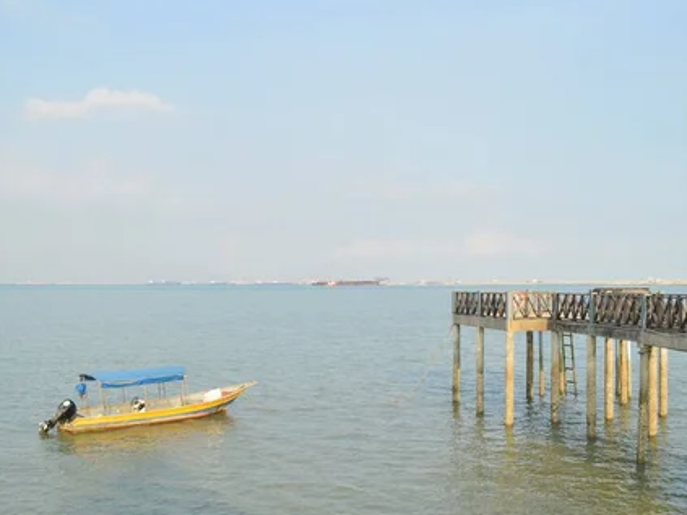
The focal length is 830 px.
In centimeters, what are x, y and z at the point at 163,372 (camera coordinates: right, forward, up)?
(-789, 3659, -506)

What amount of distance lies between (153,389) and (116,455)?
680 inches

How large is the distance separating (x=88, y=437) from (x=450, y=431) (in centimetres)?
1427

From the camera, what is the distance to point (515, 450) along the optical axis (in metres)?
28.4

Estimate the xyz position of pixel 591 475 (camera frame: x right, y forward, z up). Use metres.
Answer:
(7.51, 24.91, -6.58)

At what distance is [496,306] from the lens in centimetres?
3240

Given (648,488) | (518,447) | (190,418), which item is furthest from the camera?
(190,418)

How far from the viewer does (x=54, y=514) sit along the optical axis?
2268cm

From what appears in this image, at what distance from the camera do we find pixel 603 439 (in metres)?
29.6

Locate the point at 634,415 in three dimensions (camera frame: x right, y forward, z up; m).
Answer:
(12.32, 34.88, -6.68)

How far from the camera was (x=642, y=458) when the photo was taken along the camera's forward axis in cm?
2424

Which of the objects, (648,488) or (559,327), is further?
(559,327)

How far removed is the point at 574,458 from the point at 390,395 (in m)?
16.1

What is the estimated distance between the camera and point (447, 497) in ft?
76.2

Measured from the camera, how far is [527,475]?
25.3 metres

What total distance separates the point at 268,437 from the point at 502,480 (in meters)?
10.9

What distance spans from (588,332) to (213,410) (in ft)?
57.0

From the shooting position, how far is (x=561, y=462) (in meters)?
26.6

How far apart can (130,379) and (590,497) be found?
66.2ft

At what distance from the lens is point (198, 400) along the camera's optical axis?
3712cm

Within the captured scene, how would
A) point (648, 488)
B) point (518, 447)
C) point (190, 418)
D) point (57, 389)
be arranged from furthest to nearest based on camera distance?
point (57, 389), point (190, 418), point (518, 447), point (648, 488)

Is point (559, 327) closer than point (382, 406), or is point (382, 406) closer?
point (559, 327)

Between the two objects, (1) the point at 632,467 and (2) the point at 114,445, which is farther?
(2) the point at 114,445
